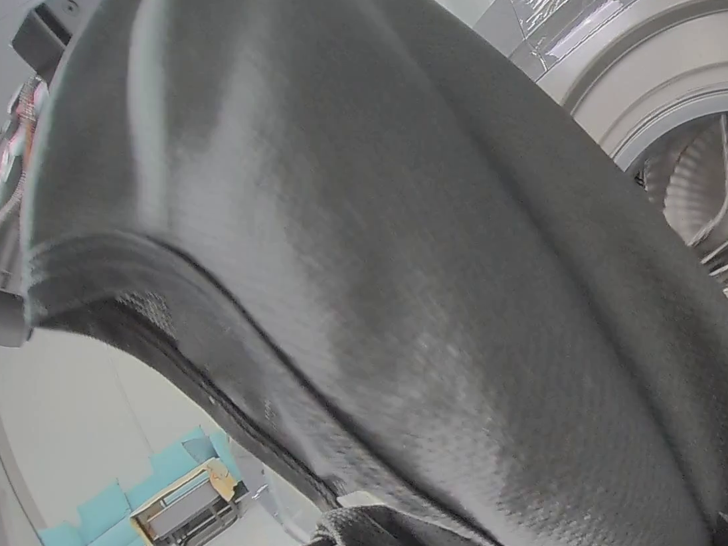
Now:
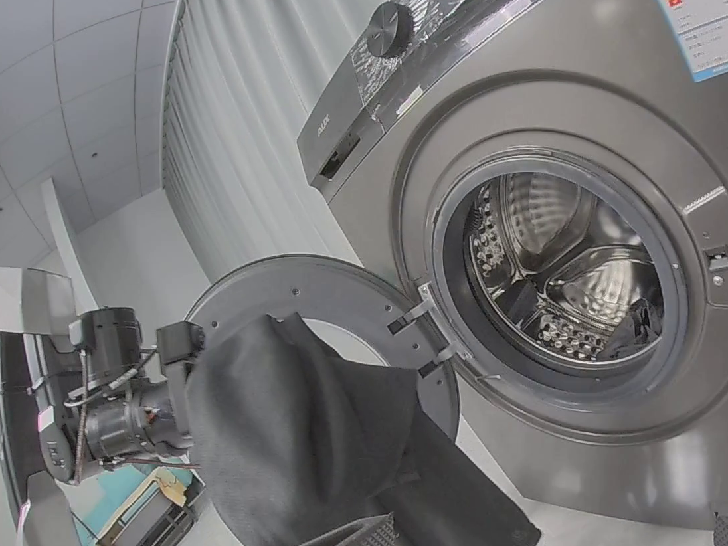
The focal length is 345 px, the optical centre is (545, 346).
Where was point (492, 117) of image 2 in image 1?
[702, 46]
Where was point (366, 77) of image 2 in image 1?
[530, 8]
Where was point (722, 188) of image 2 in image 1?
out of view
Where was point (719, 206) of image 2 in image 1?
out of view
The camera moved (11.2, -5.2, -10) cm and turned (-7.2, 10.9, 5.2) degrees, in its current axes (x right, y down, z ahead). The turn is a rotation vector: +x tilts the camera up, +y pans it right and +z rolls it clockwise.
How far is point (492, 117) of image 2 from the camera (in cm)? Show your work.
Same point in image 1: (702, 46)
Lens distortion: too large to triangulate
Estimated depth ≈ 28.8 cm
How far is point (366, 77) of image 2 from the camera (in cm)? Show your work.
Same point in image 1: (530, 8)
Lens distortion: too large to triangulate
Estimated depth ≈ 29.6 cm
